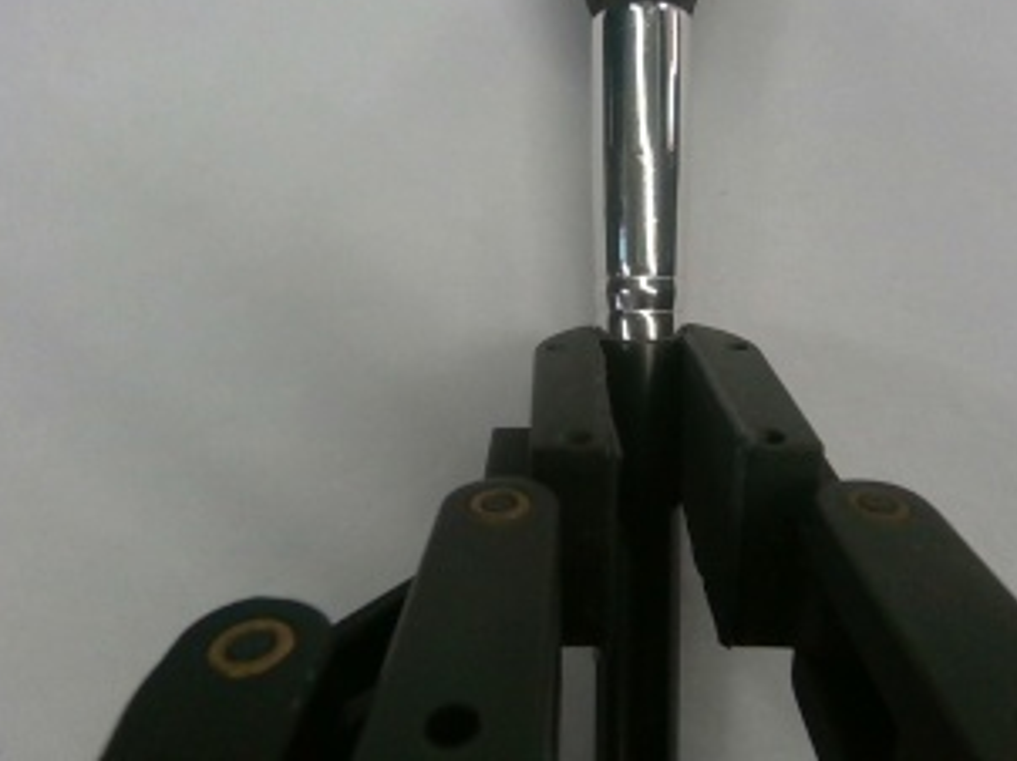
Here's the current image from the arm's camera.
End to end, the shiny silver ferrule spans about 0.042 m.
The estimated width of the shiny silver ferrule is 0.011 m.
